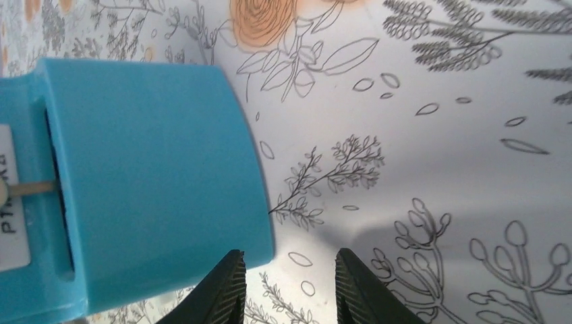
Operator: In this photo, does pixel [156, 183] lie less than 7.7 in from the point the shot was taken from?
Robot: Yes.
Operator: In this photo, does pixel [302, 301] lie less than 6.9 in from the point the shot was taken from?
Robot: Yes.
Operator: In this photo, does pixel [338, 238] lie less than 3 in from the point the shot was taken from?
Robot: No.
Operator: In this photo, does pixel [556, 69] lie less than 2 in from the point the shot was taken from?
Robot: No.
